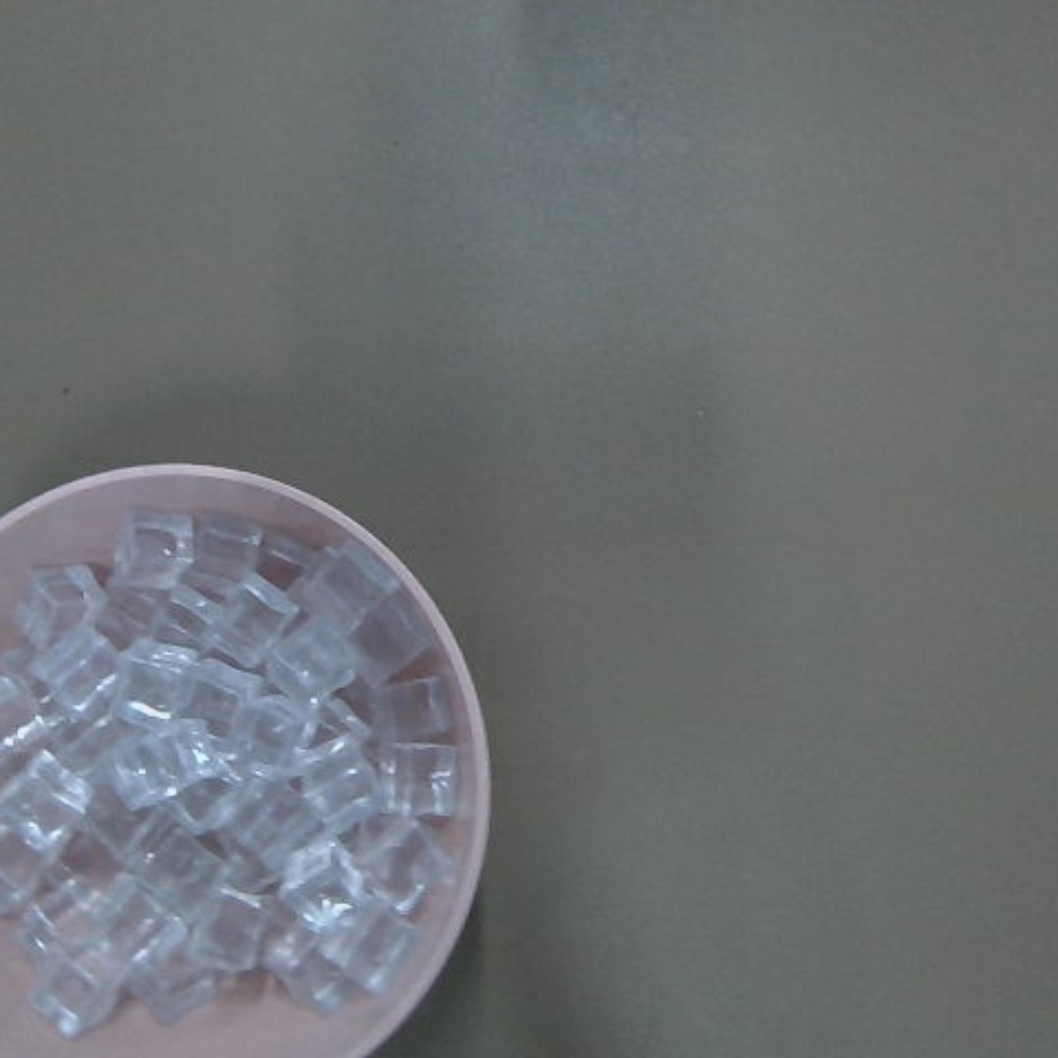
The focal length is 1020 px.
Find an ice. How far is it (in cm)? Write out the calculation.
Position in the image: (157, 541)
Endpoints: (115, 548), (192, 548)
Apparent size = 192 − 115 = 77 px
Actual size ≈ 2.7 cm
Distance = focal length × actual size / apparent size = 1020 × 2.7 / 77 = 35.8 cm
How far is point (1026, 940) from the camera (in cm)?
39.0
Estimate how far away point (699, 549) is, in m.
0.410
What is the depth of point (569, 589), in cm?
41.0
